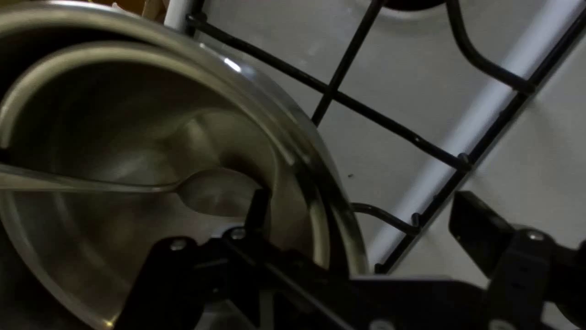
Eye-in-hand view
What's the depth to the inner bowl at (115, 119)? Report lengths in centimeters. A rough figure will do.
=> 19 centimeters
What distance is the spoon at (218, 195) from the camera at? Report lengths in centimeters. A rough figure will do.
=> 22 centimeters
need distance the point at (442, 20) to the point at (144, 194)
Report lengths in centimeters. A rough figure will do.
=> 23 centimeters
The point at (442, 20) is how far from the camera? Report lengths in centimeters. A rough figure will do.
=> 22 centimeters
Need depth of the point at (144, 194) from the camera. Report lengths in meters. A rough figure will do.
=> 0.22 meters
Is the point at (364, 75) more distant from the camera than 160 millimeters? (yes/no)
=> yes
